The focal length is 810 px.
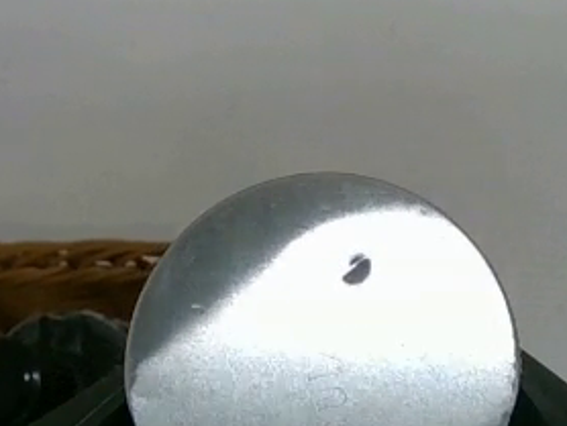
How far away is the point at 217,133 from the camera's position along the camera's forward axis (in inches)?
16.32

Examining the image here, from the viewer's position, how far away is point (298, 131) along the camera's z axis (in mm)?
405

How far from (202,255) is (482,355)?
0.043m

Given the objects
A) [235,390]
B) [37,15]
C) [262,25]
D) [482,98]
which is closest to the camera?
[235,390]

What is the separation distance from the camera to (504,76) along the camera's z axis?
0.397 m

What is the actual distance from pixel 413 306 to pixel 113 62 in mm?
368

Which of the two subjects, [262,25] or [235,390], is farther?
[262,25]

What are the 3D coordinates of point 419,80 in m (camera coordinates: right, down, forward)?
(0.069, -0.067, 0.406)

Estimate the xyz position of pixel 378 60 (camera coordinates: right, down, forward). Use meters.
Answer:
(0.049, -0.078, 0.416)

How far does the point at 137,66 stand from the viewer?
44.6 cm

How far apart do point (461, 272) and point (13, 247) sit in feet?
0.840

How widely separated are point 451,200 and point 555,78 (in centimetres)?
8.5

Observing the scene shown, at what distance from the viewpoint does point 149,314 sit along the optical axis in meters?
0.119

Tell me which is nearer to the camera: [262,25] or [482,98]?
[482,98]

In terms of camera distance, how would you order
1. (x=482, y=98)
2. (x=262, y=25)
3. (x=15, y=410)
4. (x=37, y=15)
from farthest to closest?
(x=37, y=15)
(x=262, y=25)
(x=482, y=98)
(x=15, y=410)

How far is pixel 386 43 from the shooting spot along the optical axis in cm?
42.0

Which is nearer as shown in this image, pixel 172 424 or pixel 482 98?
pixel 172 424

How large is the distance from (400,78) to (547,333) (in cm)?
15.1

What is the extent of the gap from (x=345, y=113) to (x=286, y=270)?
296 millimetres

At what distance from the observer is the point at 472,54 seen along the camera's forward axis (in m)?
0.407

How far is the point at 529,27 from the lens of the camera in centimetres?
40.6

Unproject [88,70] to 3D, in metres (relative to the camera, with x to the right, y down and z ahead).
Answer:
(-0.104, -0.077, 0.451)

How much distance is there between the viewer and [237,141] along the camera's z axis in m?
0.410
